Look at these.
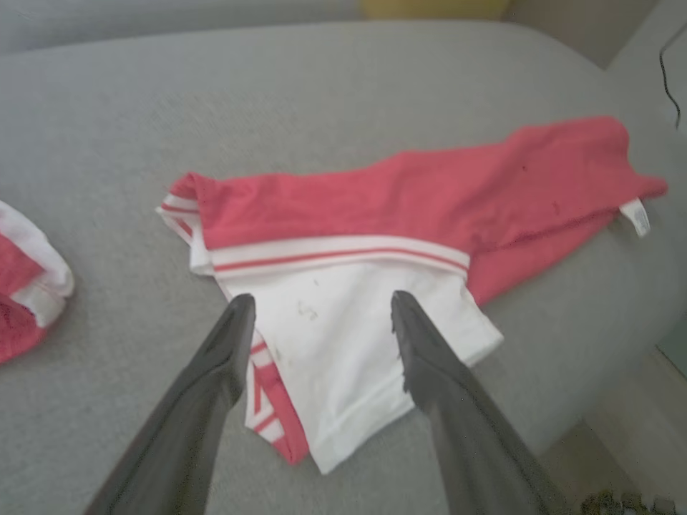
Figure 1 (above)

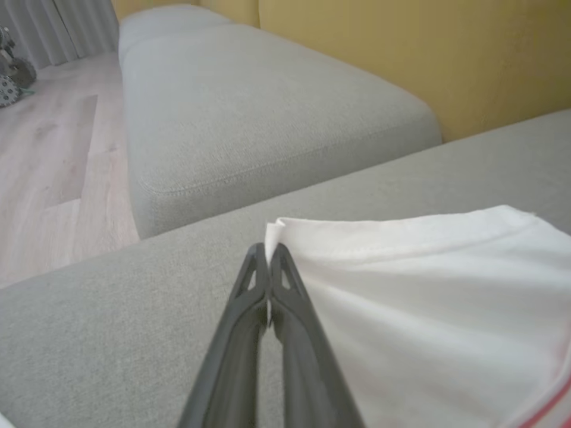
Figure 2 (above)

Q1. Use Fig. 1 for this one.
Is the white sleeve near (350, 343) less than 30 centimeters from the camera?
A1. yes

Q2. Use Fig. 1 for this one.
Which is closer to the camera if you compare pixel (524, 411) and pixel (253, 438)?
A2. The closer one is pixel (253, 438).

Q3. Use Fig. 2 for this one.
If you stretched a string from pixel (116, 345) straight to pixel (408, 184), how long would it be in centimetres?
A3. It's about 30.2 centimeters.

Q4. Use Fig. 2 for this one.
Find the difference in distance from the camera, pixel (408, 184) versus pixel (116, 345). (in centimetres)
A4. Pixel (408, 184) is farther by 12.0 centimeters.

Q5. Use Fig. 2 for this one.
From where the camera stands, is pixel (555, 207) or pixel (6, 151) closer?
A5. Pixel (555, 207) is closer.

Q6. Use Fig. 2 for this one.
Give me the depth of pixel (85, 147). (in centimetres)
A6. It's 126.2 centimeters away.

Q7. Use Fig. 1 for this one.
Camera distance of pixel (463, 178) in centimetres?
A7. Somewhere near 26.9 centimeters.

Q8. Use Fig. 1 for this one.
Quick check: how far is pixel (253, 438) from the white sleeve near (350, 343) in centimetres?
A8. I get 7.0 centimeters.

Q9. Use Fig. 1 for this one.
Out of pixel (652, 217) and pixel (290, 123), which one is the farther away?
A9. Pixel (652, 217) is the farther one.

